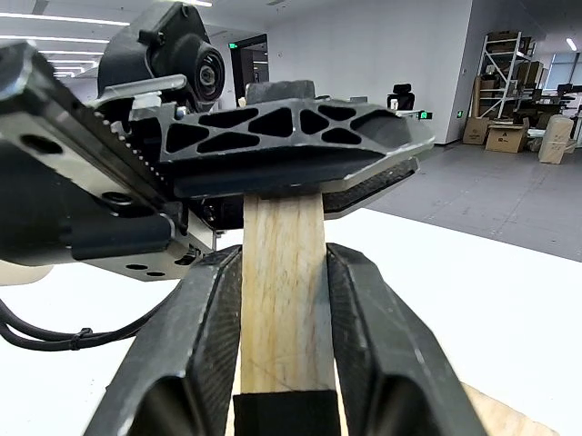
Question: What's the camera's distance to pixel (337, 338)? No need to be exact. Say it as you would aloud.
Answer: eight centimetres

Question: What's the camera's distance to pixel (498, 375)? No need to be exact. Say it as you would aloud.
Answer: twenty-six centimetres

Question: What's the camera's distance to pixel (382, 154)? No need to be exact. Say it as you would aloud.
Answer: nine centimetres

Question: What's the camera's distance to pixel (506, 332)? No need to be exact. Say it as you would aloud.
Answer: thirty centimetres

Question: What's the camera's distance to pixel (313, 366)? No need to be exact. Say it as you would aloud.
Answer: nine centimetres

